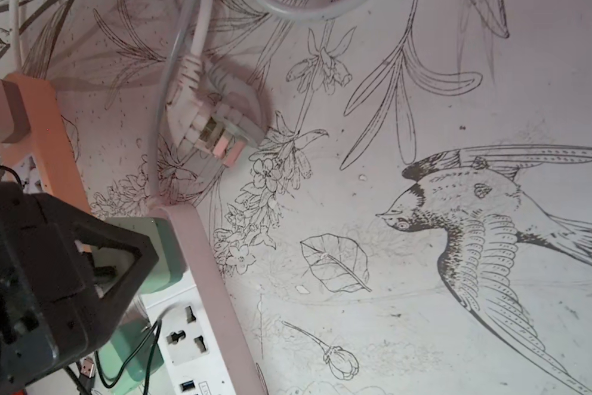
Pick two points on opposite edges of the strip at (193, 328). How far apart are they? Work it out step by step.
Physical size ≈ 5.6 cm
Opposite edges: (159, 340), (235, 314)
Size in pixels = √((235 - 159)² + (340 - 314)²) = 80 px
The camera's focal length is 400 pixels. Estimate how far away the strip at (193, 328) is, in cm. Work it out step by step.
Depth = focal length · physical size / size in pixels = 400 · 5.6 / 80 = 28.0 cm
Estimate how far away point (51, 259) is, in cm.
15.3
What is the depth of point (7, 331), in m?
0.150
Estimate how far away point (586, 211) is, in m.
0.190
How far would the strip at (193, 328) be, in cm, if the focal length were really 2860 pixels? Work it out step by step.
Depth = focal length · physical size / size in pixels = 2860 · 5.6 / 80 = 200.2 cm
